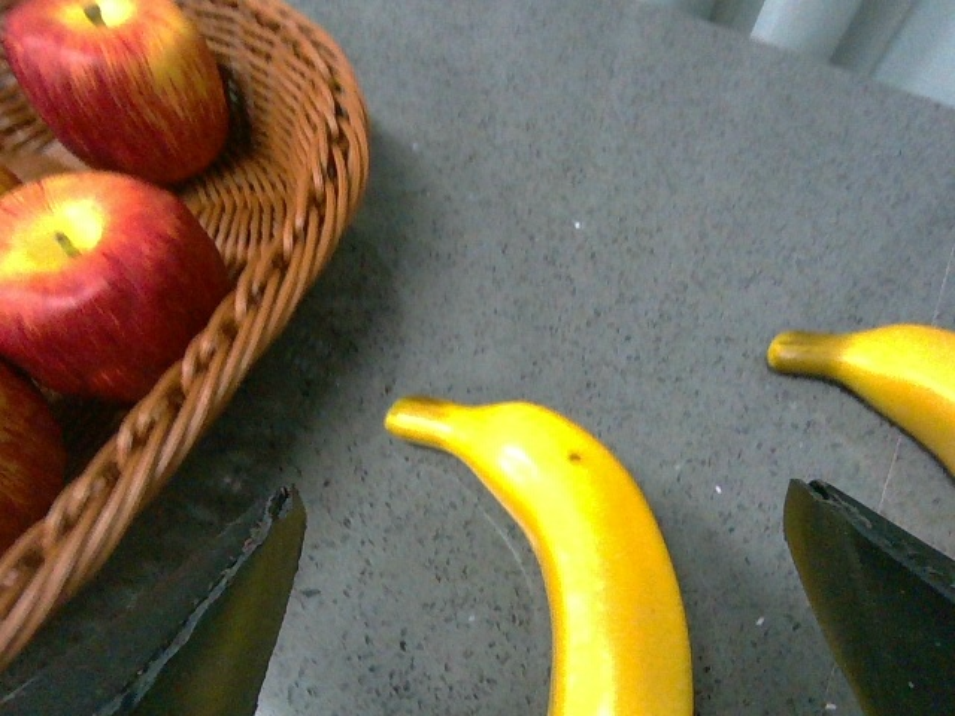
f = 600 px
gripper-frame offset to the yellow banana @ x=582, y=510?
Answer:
right by 0.9 in, down by 2.1 in and forward by 2.1 in
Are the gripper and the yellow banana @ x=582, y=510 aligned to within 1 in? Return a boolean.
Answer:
false
